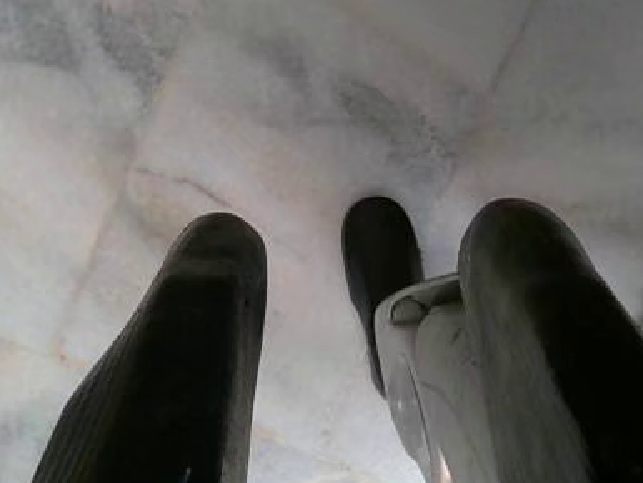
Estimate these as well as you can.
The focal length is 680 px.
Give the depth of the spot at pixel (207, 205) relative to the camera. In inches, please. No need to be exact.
The spot at pixel (207, 205) sits about 26 inches away.
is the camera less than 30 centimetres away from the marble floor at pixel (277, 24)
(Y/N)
N
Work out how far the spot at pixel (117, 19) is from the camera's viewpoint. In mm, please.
The camera is 645 millimetres from the spot at pixel (117, 19).
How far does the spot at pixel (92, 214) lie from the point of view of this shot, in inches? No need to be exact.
Maybe 26 inches.
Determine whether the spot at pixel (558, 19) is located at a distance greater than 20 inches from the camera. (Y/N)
Y
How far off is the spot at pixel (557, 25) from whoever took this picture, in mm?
The spot at pixel (557, 25) sits about 637 millimetres away.
